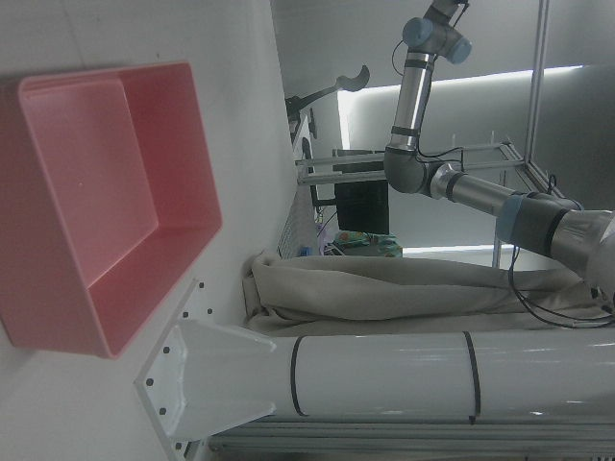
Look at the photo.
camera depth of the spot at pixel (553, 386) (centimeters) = 60.2
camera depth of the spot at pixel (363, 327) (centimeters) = 104.3
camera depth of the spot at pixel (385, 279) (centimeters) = 110.8
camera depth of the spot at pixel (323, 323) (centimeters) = 106.2
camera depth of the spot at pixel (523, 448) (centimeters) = 72.6
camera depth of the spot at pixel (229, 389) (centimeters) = 67.8
